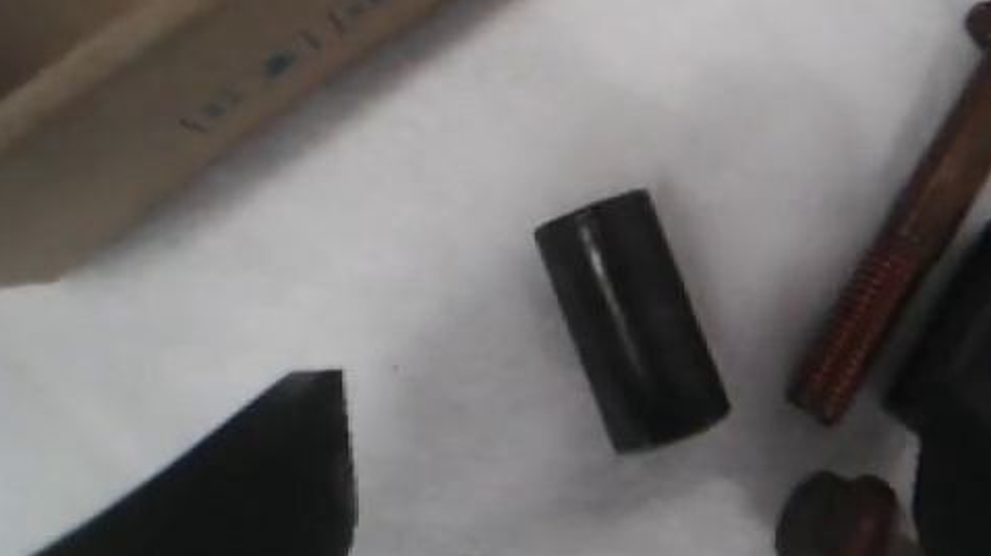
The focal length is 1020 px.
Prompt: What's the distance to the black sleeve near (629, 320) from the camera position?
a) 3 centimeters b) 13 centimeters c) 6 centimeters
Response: b) 13 centimeters

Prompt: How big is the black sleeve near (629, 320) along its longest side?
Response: 3 centimeters

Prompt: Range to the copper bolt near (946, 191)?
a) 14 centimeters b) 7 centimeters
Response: a) 14 centimeters

